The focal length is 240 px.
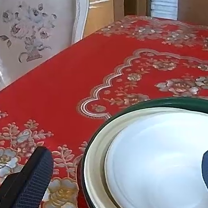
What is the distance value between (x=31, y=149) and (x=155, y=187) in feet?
0.593

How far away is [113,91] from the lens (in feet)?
1.374

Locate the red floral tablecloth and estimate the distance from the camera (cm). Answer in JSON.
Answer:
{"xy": [169, 75], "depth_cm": 45.5}

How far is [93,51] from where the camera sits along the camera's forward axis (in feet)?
1.857

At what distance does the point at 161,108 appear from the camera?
239 mm

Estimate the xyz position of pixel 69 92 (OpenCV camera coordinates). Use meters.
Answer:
(-0.062, -0.019, 0.422)

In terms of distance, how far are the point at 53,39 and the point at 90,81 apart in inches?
19.42

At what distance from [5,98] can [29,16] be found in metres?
0.477

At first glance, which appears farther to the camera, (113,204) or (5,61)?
(5,61)

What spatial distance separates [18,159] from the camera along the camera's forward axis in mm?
299

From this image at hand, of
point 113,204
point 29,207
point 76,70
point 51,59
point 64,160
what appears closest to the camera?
point 29,207

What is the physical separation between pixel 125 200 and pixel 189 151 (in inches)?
3.73

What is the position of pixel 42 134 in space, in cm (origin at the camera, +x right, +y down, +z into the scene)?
(-8.8, 4.4, 33.6)

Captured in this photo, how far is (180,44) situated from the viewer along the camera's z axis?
1.908 ft

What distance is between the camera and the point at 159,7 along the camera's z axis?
3.807 feet

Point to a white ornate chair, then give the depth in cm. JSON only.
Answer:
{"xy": [24, 28], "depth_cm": 79.2}

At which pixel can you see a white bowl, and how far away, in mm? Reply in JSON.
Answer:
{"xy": [181, 172], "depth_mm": 213}

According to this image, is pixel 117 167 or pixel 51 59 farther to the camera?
pixel 51 59

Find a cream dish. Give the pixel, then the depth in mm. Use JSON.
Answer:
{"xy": [99, 180], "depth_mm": 171}

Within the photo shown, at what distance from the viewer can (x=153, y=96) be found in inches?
15.58

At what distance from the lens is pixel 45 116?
1.217 feet
